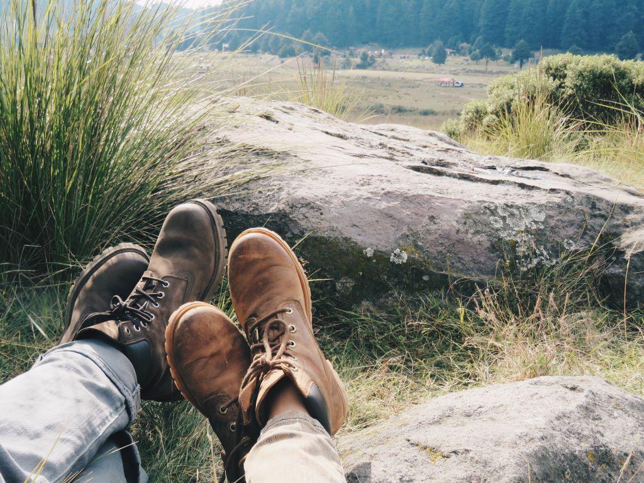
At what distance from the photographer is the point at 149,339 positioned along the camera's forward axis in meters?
1.45

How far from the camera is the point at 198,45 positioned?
7.25 feet

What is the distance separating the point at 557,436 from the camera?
40.3 inches

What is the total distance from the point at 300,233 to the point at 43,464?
1279 mm

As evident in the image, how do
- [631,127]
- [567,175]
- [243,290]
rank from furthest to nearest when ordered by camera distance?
[631,127]
[567,175]
[243,290]

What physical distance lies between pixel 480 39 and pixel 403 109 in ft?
51.6

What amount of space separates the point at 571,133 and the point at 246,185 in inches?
184

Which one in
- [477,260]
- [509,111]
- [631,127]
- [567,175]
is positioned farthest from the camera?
[509,111]

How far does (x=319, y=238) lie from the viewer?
1978 millimetres

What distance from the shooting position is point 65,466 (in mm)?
952

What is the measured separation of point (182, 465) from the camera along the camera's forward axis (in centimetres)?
125

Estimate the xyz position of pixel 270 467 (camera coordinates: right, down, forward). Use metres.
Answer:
(-0.10, 0.45, 0.91)

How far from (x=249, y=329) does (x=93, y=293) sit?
1.79 ft

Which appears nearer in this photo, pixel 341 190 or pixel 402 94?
pixel 341 190

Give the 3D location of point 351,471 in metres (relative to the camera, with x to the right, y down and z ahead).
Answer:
(0.07, 0.54, 1.09)

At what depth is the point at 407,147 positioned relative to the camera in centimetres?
306

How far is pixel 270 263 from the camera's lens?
170 centimetres

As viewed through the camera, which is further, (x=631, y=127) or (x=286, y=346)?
(x=631, y=127)

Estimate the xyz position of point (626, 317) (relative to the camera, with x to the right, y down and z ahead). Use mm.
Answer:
(1298, 324, 1969)

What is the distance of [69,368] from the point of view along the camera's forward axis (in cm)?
114

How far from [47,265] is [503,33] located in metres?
46.3

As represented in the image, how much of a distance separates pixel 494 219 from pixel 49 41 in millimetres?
1900

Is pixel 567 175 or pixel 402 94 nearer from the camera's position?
pixel 567 175
